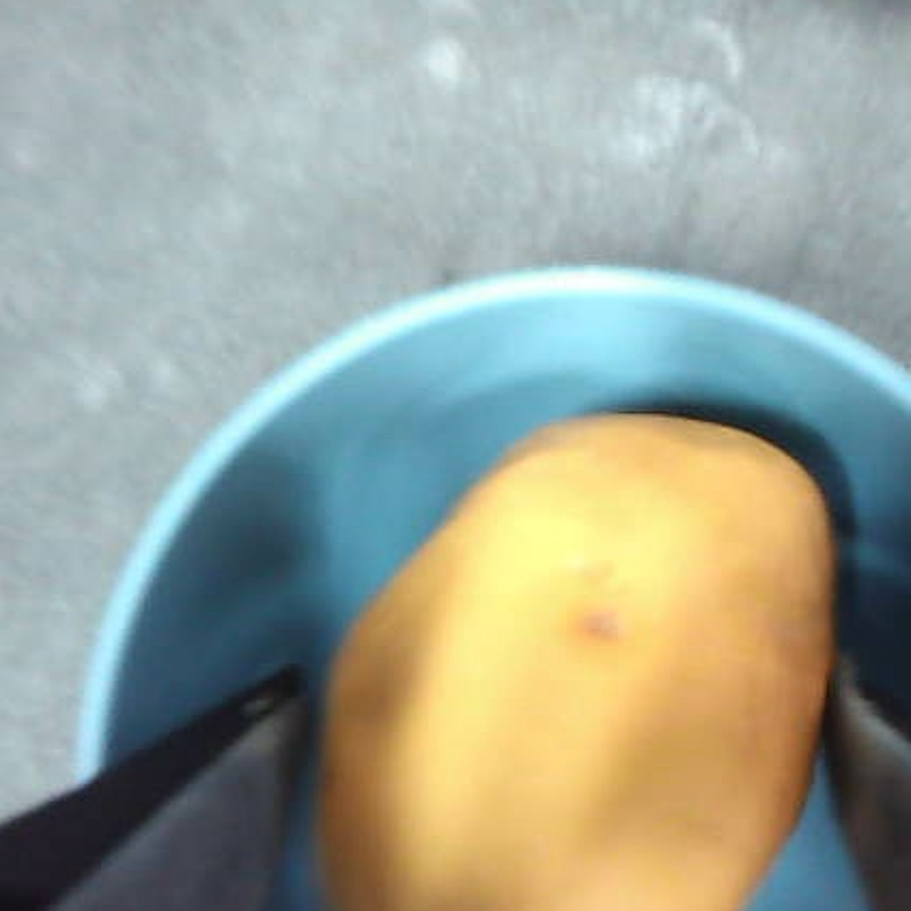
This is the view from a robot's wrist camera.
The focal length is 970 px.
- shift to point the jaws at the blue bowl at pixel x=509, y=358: 8 mm to the left, 42 mm up.
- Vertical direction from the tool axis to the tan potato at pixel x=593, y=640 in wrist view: Up.
